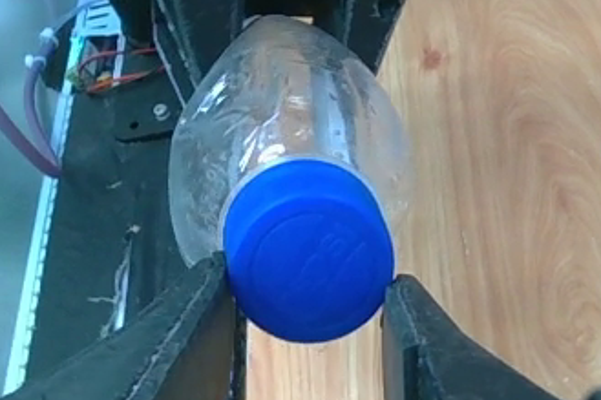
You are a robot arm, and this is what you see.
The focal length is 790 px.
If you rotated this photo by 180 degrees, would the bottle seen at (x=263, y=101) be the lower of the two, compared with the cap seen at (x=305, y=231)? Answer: Yes
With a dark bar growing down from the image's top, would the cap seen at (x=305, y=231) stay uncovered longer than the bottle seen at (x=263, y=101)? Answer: Yes
